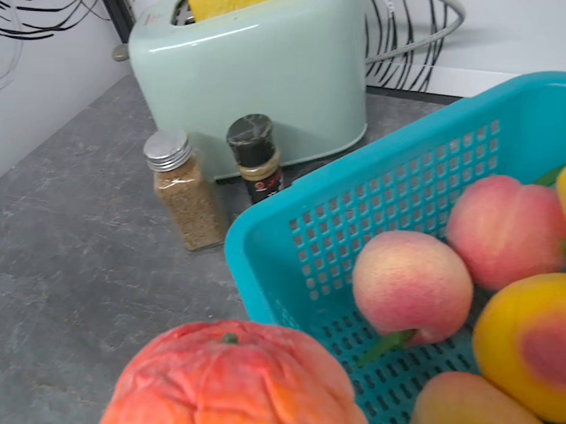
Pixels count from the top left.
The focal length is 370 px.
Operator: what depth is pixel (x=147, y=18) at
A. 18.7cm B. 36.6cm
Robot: B
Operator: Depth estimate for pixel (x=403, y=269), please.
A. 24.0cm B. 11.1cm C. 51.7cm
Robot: A
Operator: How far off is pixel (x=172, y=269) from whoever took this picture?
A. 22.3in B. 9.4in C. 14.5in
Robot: C
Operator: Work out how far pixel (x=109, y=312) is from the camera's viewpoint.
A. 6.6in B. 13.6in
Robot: B
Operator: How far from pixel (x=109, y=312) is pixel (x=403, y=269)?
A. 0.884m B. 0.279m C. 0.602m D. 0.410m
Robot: B
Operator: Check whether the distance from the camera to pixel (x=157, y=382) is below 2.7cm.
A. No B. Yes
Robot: A
